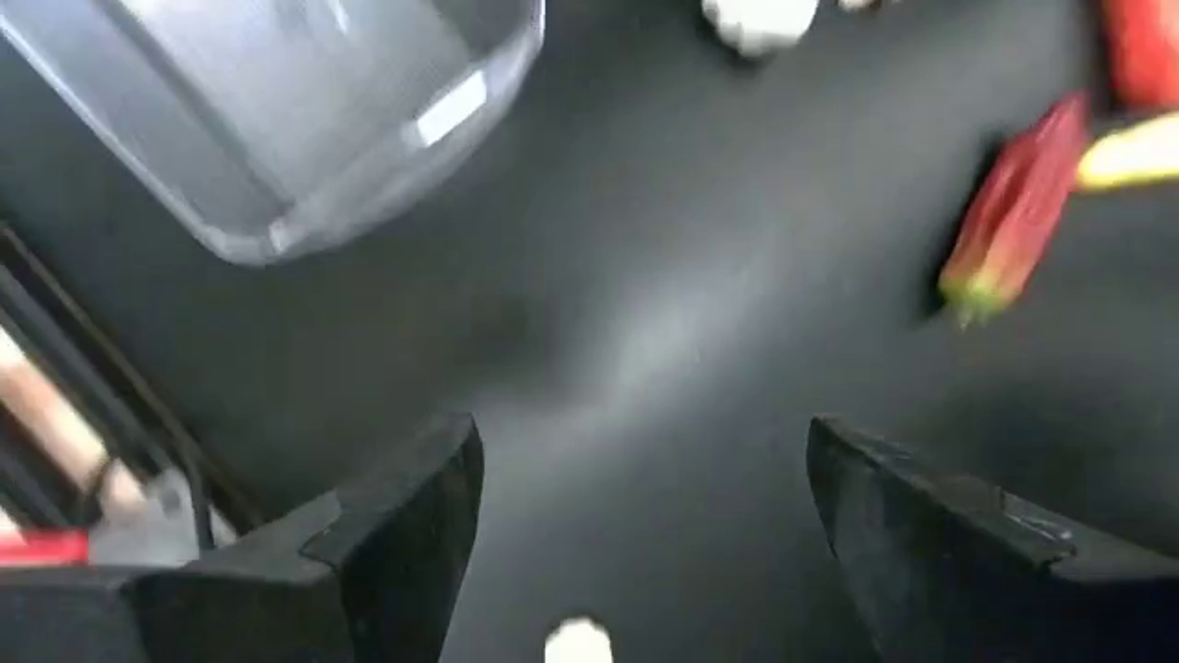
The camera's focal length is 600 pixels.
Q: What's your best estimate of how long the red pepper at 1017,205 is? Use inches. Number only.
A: 5.5
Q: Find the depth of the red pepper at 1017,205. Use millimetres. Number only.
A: 335
